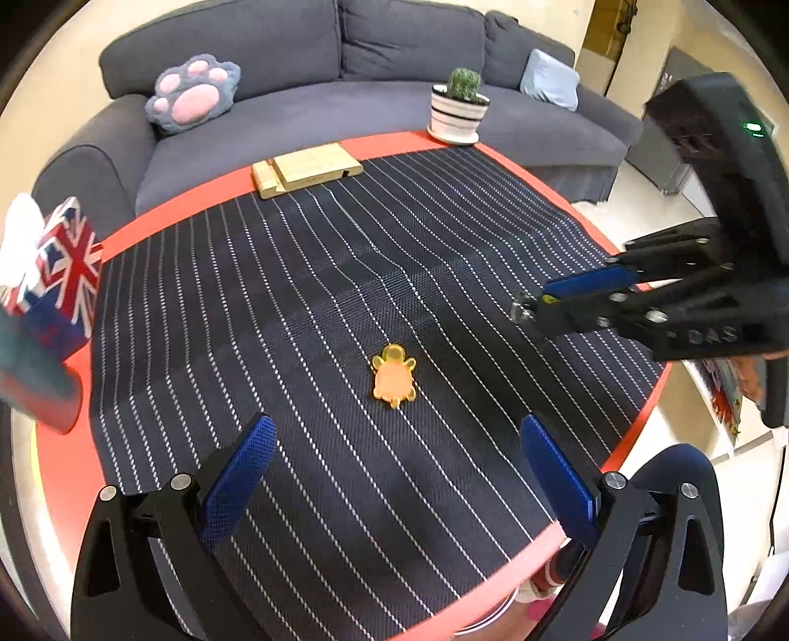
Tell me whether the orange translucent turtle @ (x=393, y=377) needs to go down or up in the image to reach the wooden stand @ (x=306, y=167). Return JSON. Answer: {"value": "up"}
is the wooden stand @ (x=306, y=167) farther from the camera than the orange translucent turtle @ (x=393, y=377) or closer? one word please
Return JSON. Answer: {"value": "farther"}
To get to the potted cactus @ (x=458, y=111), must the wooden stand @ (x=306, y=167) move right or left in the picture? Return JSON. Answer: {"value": "right"}
